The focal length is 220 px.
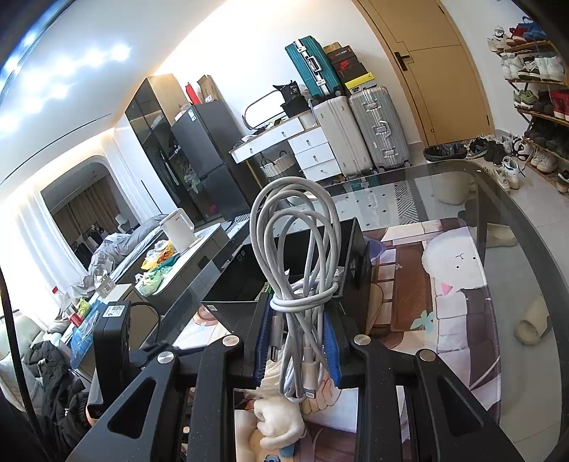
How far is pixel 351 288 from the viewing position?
17.9 cm

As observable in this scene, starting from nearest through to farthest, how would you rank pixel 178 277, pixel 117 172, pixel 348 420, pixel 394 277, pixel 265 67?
pixel 348 420 < pixel 394 277 < pixel 178 277 < pixel 265 67 < pixel 117 172

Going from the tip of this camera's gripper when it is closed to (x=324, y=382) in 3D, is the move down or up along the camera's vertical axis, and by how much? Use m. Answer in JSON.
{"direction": "down", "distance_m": 0.090}

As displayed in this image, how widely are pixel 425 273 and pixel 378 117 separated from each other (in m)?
1.684

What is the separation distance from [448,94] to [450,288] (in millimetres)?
2371

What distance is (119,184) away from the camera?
105.39 inches

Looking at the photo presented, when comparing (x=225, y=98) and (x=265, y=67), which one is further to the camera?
(x=225, y=98)

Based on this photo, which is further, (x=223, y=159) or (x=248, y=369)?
(x=223, y=159)

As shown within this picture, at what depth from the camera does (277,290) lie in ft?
0.339

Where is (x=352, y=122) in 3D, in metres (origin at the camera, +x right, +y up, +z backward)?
(0.476, 1.014, -1.544)

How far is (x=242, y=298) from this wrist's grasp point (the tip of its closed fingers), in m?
0.189

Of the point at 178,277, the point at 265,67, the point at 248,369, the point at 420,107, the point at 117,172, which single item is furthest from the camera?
the point at 117,172

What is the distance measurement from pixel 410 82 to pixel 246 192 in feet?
7.066

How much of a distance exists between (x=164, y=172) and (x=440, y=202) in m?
3.274

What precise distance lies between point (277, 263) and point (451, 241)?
0.252 m

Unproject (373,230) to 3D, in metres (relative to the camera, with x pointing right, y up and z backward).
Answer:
(0.130, 0.026, -0.343)

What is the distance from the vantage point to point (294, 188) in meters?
0.101

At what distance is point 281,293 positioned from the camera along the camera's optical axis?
0.337 feet

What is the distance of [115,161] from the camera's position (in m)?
2.528

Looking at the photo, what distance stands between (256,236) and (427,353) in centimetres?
8.9

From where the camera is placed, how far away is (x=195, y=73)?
6.354 feet

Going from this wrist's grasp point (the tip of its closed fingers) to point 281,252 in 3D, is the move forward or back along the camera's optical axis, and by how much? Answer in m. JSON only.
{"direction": "back", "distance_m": 0.023}

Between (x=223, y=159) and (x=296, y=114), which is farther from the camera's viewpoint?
(x=223, y=159)

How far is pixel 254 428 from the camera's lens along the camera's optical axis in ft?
0.494

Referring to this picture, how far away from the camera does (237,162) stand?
2.192 meters

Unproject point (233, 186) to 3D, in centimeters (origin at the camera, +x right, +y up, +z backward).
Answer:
(-69.1, 66.4, -231.3)

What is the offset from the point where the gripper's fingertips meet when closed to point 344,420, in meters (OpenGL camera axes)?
(0.040, -0.107, -0.004)
